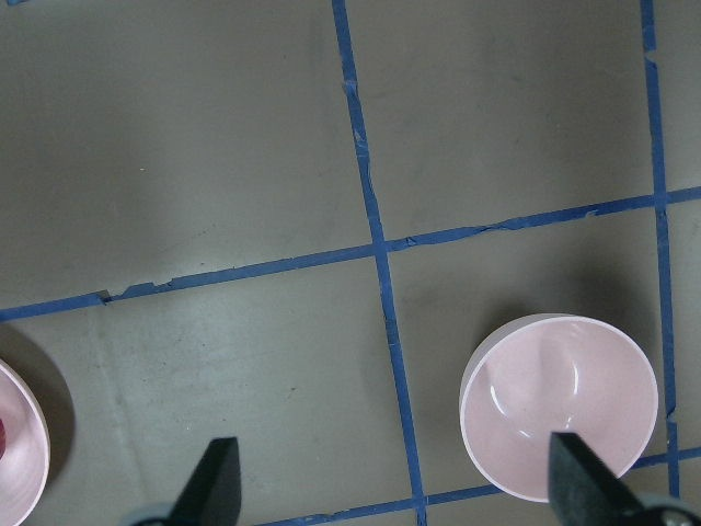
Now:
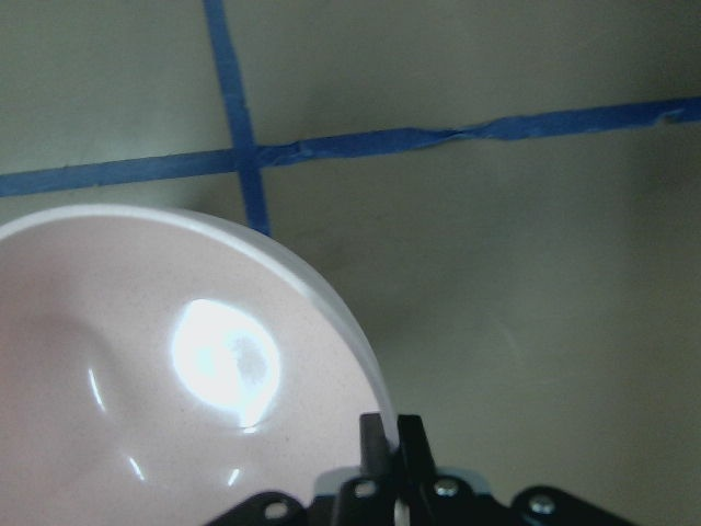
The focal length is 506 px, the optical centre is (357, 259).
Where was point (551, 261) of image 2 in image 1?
[542, 290]
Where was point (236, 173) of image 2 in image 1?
[373, 256]
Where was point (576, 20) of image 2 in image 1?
[541, 171]
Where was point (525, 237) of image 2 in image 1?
[527, 278]
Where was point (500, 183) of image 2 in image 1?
[511, 251]
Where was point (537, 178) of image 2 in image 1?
[530, 247]
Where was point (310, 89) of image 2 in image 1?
[413, 211]
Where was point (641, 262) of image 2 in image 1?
[588, 287]
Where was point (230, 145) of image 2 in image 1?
[371, 242]
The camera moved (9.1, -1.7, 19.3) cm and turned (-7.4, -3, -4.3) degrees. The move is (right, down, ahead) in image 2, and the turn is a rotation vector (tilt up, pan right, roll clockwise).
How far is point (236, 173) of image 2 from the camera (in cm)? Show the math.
Match in image 1: (373, 256)
Lens distortion: small
Corrected for the turn = (373, 256) rotated by (7.4, 3, 4.3) degrees = (403, 192)
Parallax in x = 403 - 236 = 167 px
Pixels from centre = 403 - 357 = 46 px
Depth = (focal length * move right - pixels from centre * move ahead) / parallax = (506 * 9.1 - 46 * 19.3) / 167 = (4604.6 - 887.8) / 167 = 3716.8 / 167 = 22.3 cm
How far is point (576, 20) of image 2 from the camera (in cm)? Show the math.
Match in image 1: (541, 171)
Lens distortion: small
Corrected for the turn = (541, 171) rotated by (7.4, 3, 4.3) degrees = (587, 115)
Parallax in y = 115 - 20 = 95 px
Pixels from centre = 115 - 259 = -144 px
Depth = (focal length * move down - pixels from centre * move ahead) / parallax = (506 * (-1.7) - (-144) * 19.3) / 95 = (-860.2 - (-2779.2)) / 95 = 1919 / 95 = 20.2 cm
